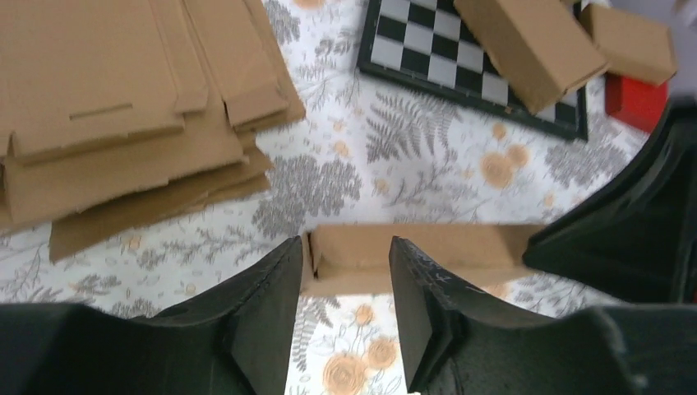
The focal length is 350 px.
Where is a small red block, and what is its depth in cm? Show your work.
Position in the image: (634, 99)
Edges: (631, 125), (637, 80)
Span in pixels = √((637 - 631)² + (125 - 80)²) = 45 px
Real span ≈ 6.6 cm
Distance = focal length × real span / span in pixels = 350 × 6.6 / 45 = 51.3 cm
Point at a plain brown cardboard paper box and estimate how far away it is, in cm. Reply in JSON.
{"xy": [477, 250], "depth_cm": 23.9}
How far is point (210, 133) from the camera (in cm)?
32.4
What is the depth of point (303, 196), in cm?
36.0
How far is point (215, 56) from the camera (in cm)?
35.3
